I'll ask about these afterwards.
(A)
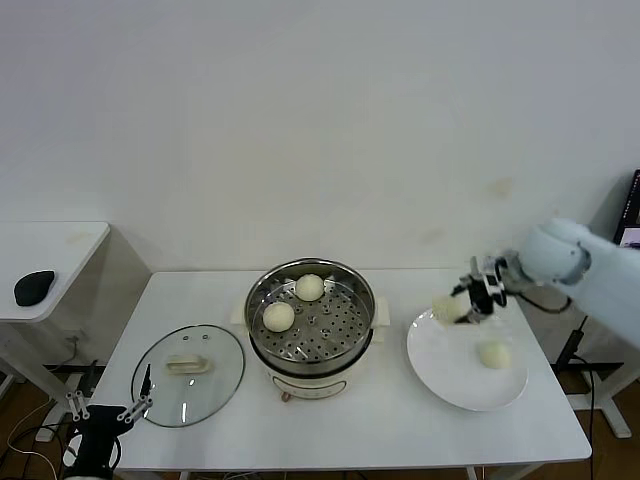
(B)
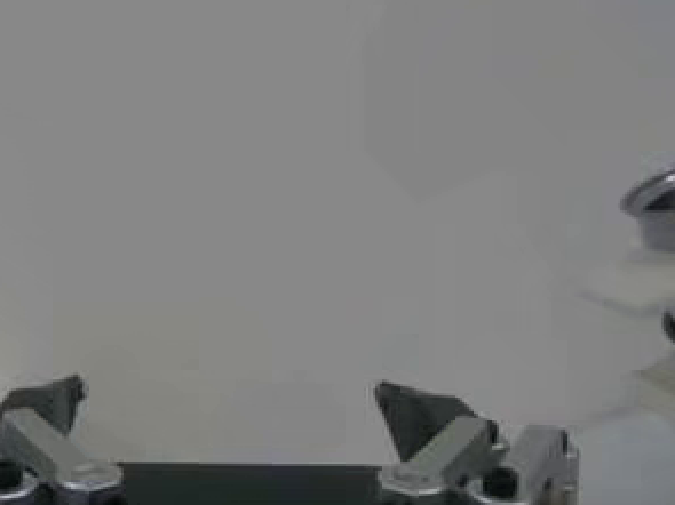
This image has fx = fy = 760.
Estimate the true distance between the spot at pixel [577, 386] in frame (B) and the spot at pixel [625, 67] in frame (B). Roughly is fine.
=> 281 mm
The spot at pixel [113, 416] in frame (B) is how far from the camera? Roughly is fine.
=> 682 mm
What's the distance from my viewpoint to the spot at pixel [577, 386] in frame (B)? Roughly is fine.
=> 722 mm
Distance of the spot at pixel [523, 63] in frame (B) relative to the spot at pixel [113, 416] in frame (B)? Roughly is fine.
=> 480 mm
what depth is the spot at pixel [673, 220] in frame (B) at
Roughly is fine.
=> 393 mm
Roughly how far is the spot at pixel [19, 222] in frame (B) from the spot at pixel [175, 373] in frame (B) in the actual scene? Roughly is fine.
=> 197 mm
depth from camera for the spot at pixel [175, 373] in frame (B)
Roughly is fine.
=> 681 mm
